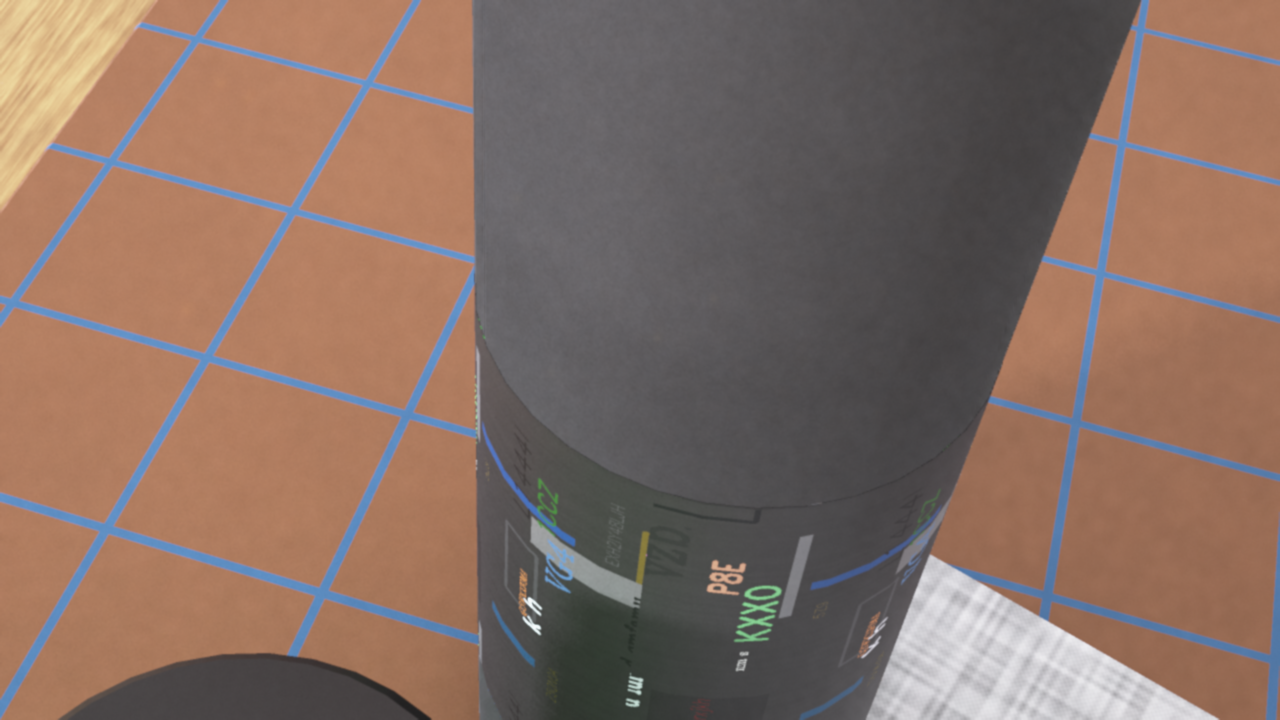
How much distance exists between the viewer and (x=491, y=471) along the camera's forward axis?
0.964 feet

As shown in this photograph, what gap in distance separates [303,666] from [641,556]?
0.06m

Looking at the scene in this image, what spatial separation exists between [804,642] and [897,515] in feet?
0.11

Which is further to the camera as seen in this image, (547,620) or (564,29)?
(547,620)

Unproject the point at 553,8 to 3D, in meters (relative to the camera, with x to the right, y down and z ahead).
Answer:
(-0.010, -0.041, 0.201)

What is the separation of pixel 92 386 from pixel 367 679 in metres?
0.23

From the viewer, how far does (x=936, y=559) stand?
435mm

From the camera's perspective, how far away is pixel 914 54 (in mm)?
191

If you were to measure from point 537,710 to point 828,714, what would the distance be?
2.23 inches

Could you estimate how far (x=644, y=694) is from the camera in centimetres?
30.5

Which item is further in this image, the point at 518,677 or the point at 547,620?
the point at 518,677

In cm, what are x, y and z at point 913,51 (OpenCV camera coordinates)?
(3.1, -3.5, 19.1)

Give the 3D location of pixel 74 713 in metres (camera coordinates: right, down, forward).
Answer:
(-0.081, 0.050, 0.244)

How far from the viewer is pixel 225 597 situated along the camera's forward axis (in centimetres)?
41.4

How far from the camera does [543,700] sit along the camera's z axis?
0.33 meters

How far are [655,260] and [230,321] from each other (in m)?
0.27

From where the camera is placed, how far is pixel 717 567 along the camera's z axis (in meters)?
0.27

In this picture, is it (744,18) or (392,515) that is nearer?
(744,18)

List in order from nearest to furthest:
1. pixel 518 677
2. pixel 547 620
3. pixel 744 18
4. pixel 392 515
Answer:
pixel 744 18, pixel 547 620, pixel 518 677, pixel 392 515

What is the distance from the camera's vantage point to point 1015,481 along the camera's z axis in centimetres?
45.2

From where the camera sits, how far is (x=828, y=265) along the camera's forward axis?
212 millimetres

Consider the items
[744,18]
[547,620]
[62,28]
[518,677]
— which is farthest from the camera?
[62,28]

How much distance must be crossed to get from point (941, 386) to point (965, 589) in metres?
0.20
